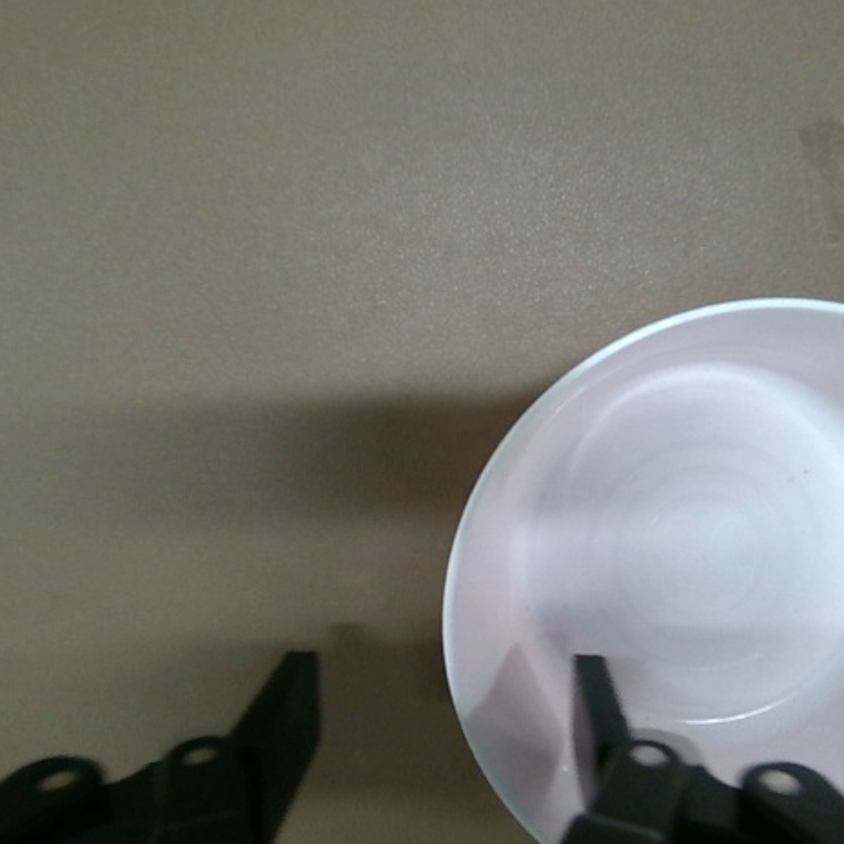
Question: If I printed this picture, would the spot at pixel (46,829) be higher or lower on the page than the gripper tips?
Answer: lower

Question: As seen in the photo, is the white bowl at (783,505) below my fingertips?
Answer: no

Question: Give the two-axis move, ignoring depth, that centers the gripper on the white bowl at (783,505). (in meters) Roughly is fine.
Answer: 0.08 to the right / 0.04 up

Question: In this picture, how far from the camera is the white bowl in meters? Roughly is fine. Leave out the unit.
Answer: 0.17

